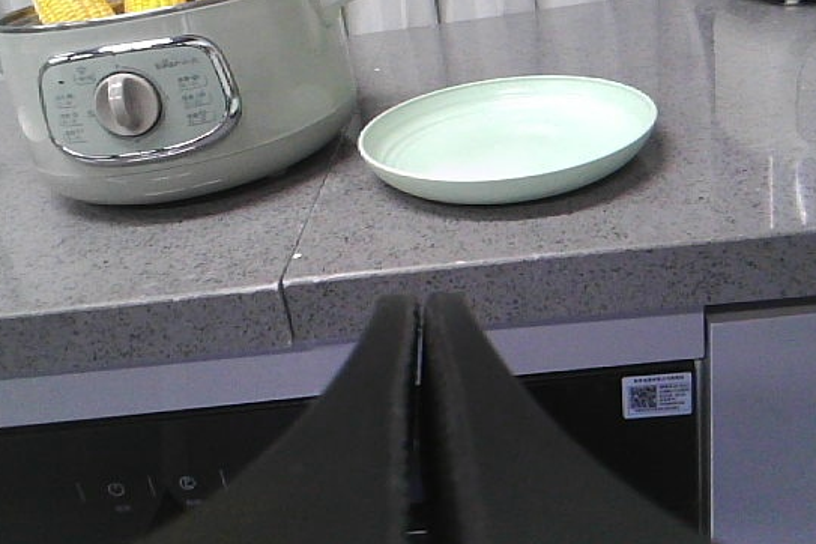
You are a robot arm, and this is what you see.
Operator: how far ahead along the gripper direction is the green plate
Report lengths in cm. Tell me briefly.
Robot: 40.4 centimetres along the approach axis.
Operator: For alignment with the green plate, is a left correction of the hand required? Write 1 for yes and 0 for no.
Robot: 0
